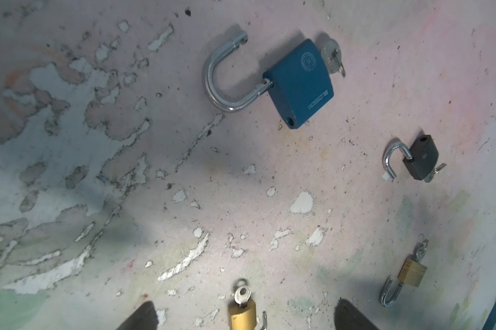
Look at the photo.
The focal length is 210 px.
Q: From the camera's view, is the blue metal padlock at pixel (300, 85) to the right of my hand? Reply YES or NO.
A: YES
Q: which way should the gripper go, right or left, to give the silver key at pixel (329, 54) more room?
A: left
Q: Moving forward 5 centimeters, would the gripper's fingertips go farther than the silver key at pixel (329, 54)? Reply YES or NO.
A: NO
